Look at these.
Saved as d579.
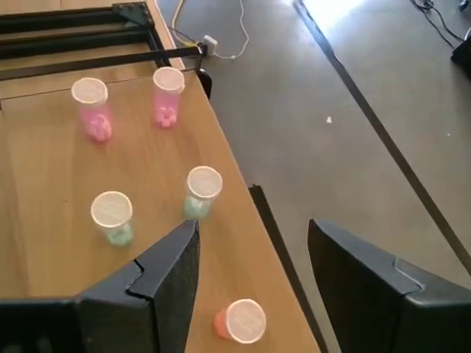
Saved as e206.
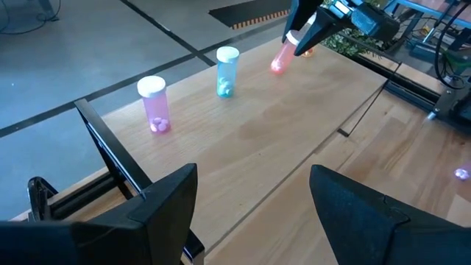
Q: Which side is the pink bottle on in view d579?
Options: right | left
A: left
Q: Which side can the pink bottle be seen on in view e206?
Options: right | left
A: left
